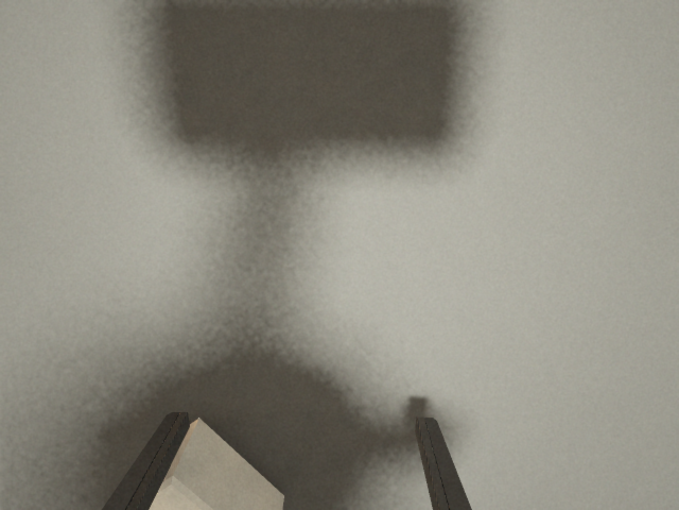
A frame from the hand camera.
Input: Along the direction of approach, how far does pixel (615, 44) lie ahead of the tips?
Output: 0.4 inches.
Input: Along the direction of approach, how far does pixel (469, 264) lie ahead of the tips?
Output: 0.4 inches.
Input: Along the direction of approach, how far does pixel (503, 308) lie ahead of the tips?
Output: 0.4 inches.
